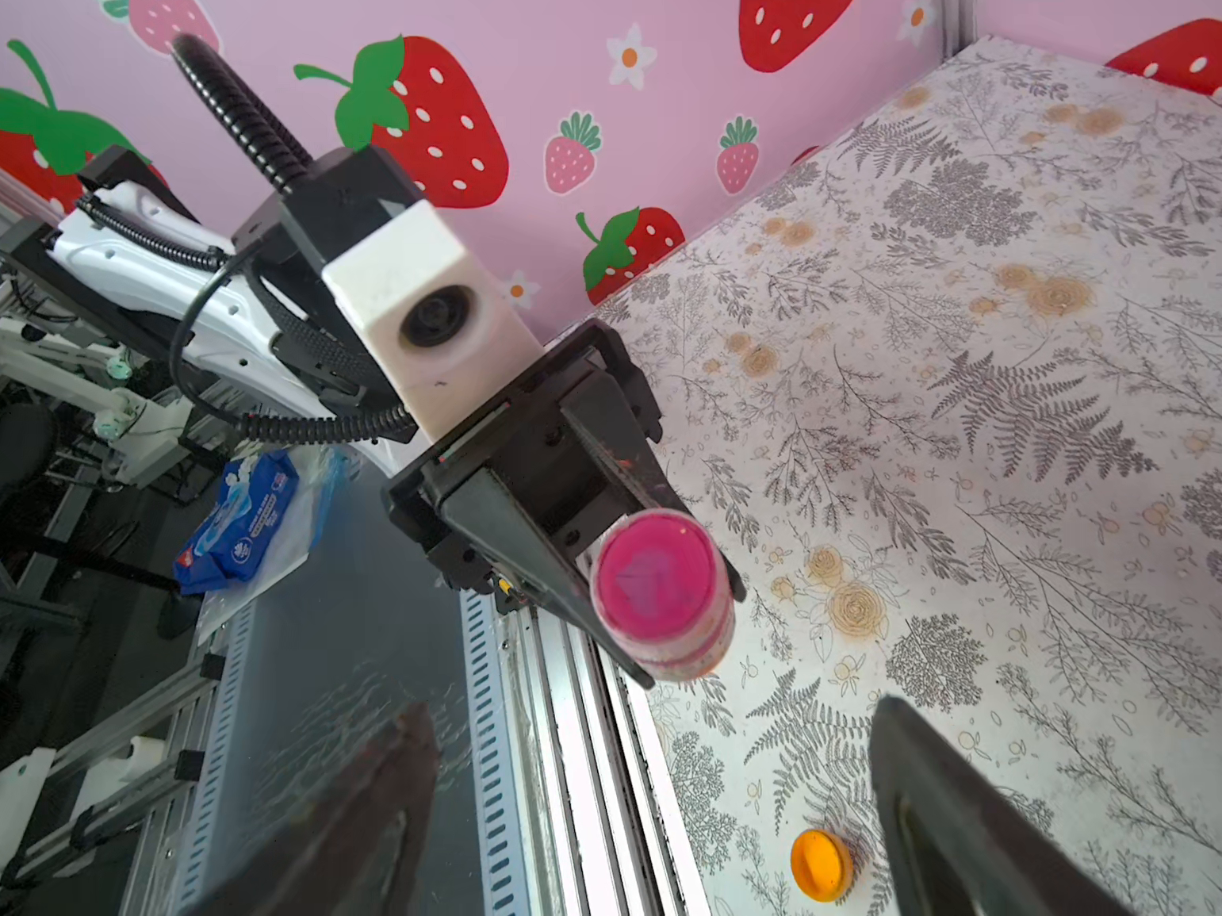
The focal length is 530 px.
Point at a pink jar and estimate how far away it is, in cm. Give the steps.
Location: (660, 584)
Edge pixels: (619, 522), (713, 667)
Apparent span = sqrt((713 - 619)**2 + (667 - 522)**2) = 173 px
Actual span ~ 4.2 cm
Depth = focal length * actual span / apparent span = 530 * 4.2 / 173 = 12.9 cm
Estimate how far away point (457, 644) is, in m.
0.55
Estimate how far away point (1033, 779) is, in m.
0.32
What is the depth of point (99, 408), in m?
1.06
